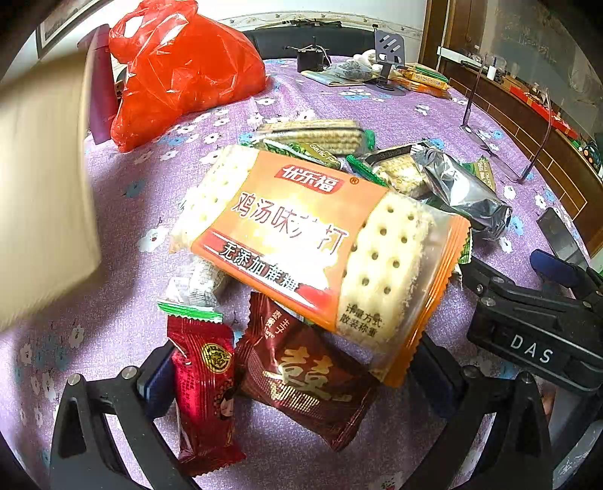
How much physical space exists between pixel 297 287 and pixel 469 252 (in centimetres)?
10.6

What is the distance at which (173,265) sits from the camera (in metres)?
0.134

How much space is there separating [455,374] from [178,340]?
4.14 inches

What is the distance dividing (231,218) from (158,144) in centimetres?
23.2

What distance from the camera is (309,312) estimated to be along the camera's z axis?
7.2cm

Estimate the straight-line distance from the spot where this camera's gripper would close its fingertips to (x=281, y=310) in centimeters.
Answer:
4.6

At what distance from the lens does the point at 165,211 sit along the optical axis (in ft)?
0.526

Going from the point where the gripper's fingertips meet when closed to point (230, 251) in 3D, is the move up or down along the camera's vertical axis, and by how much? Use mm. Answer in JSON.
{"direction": "up", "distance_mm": 36}

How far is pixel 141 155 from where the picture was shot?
213 mm

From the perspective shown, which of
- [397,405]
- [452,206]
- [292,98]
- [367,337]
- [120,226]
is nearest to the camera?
[367,337]

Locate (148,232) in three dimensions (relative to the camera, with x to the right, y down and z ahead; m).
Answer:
(-0.116, -0.016, 0.149)

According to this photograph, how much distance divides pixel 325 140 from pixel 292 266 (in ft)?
0.463

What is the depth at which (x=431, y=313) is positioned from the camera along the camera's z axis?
0.233 feet

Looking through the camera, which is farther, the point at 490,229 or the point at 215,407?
the point at 490,229

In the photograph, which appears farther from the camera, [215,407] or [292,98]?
[292,98]

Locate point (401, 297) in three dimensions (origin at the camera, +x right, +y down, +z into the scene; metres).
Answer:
(0.032, 0.014, 0.069)

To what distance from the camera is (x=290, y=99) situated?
255mm

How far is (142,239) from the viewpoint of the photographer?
0.145 metres

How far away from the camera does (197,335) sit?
3.25 inches

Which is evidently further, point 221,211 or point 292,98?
point 292,98

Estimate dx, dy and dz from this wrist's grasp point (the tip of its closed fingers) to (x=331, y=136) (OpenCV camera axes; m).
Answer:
(0.026, -0.133, 0.046)

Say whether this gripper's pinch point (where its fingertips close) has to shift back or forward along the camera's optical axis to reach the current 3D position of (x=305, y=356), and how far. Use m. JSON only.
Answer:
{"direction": "back", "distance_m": 0.052}

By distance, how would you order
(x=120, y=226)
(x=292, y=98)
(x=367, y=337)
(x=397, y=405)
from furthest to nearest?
(x=292, y=98), (x=120, y=226), (x=397, y=405), (x=367, y=337)

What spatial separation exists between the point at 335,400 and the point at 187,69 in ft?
1.175

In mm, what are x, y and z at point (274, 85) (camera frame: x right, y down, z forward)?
(-42, -267, 295)

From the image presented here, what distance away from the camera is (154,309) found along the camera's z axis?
116mm

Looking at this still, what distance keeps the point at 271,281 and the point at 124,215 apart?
0.566ft
